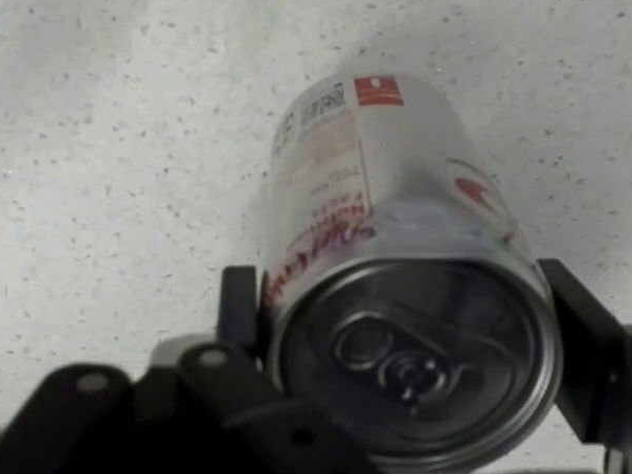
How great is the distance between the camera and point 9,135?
29.0 centimetres

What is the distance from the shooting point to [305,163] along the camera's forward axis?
179mm

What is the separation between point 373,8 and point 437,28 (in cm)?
2.4

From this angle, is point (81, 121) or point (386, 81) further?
point (81, 121)

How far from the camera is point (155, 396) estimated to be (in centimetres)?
11.9

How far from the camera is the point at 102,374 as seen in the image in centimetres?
11.6

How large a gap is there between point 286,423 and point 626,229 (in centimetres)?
26.3

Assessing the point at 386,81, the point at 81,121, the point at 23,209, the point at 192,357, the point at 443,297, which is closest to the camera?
the point at 192,357

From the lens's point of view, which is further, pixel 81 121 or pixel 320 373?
pixel 81 121

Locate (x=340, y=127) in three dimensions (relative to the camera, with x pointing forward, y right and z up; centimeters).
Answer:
(18.4, 0.6, 2.6)

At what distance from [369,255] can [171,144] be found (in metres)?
0.17

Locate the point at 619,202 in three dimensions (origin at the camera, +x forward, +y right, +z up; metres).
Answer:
(0.316, 0.120, 0.014)

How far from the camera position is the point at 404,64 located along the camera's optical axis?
27.9 centimetres

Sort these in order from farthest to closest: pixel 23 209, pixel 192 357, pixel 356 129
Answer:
1. pixel 23 209
2. pixel 356 129
3. pixel 192 357

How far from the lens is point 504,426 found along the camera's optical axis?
155mm

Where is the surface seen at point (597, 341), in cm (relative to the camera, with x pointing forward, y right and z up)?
(13.6, 4.8, -1.8)

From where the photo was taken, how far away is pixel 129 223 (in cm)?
31.5

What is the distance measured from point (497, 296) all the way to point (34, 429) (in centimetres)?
8.5

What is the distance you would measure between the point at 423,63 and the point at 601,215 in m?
0.10

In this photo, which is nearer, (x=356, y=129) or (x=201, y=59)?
(x=356, y=129)

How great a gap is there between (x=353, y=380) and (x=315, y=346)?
1.1 cm

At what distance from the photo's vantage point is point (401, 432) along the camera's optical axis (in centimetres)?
15.7

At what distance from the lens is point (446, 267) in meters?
0.14
